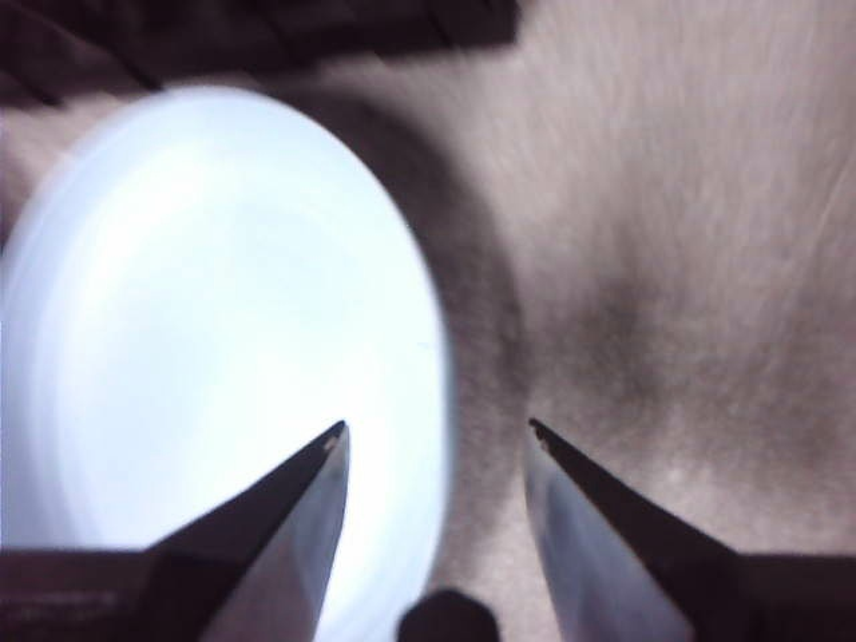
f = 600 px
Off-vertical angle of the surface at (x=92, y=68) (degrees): 8
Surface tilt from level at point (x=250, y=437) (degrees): 1
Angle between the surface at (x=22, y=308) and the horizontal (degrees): 46
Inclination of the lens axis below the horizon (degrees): 61
